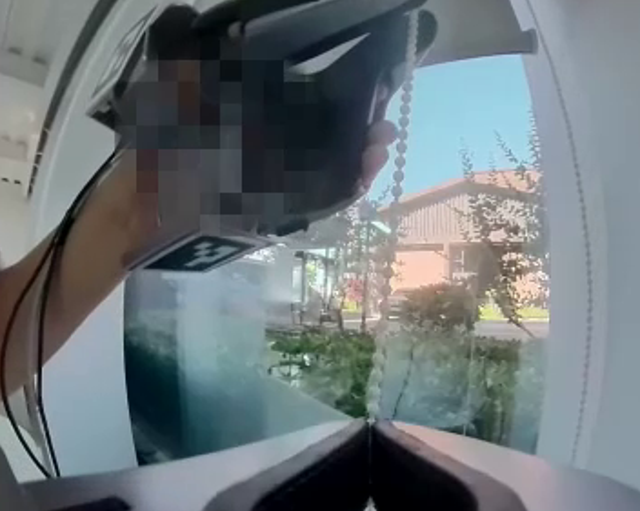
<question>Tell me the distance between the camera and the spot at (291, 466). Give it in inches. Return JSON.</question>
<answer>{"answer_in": 2.7}</answer>
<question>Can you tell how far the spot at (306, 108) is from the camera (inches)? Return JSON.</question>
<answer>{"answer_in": 5.1}</answer>
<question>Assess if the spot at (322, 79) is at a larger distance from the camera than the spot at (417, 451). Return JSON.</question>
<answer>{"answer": true}</answer>
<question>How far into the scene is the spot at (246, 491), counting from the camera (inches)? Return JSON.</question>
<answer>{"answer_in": 2.2}</answer>
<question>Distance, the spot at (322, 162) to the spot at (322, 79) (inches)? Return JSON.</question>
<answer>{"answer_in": 1.7}</answer>
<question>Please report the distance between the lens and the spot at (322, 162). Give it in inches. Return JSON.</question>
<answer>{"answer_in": 5.4}</answer>
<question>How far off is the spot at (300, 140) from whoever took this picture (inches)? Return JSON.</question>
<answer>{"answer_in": 5.3}</answer>
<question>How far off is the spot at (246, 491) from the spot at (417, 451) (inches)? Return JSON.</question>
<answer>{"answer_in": 2.0}</answer>
